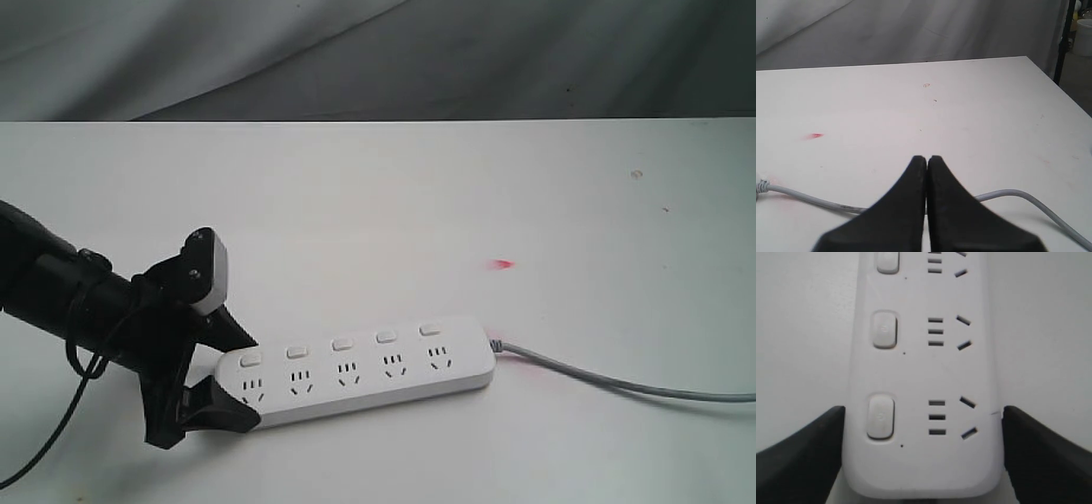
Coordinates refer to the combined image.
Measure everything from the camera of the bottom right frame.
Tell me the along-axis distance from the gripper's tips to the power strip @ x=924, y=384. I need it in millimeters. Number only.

7

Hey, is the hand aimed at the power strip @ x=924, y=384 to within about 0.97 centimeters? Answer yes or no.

No.

